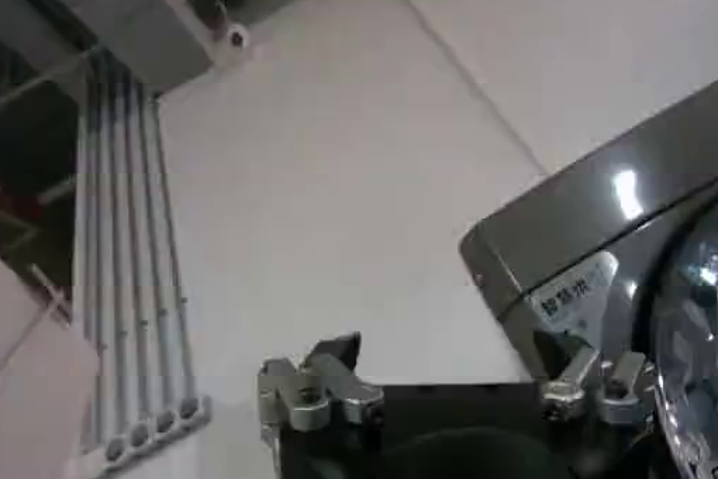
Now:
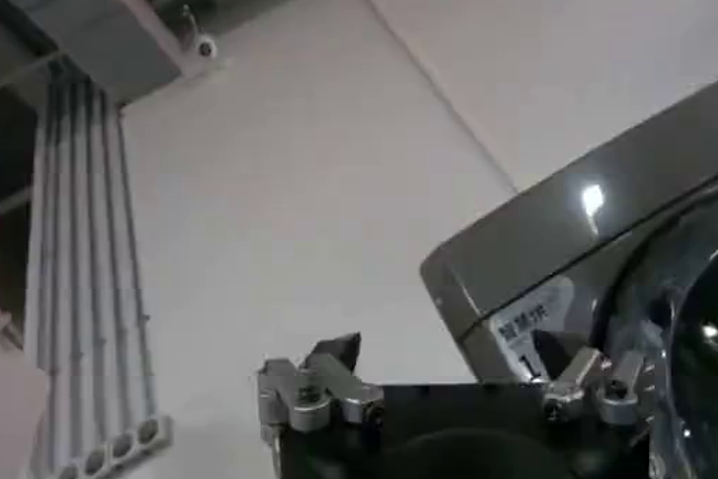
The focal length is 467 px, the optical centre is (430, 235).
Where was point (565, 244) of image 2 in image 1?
[604, 222]
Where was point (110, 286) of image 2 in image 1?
[150, 270]
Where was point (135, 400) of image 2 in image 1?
[176, 378]
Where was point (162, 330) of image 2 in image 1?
[200, 312]
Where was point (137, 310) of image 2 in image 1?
[175, 293]
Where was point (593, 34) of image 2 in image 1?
[627, 15]
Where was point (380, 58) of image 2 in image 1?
[410, 44]
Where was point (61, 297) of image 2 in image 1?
[104, 280]
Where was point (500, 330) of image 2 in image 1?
[542, 305]
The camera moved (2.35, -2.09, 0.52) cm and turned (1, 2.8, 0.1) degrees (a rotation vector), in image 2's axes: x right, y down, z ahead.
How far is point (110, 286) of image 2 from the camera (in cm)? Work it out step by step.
Same point in image 1: (150, 270)
Lens distortion: small
Without the rotation = (150, 270) rotated by (-1, -2.8, -0.1) degrees = (118, 280)
Shift in x = 118 - 110 = 8 px, too small to triangulate
Depth by eye ≈ 141.0 cm
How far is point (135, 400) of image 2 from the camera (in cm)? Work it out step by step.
Same point in image 1: (176, 378)
Lens distortion: small
Without the rotation = (176, 378) rotated by (-1, -2.8, -0.1) degrees = (144, 392)
Shift in x = 144 - 135 = 9 px, too small to triangulate
Depth by eye ≈ 120.1 cm
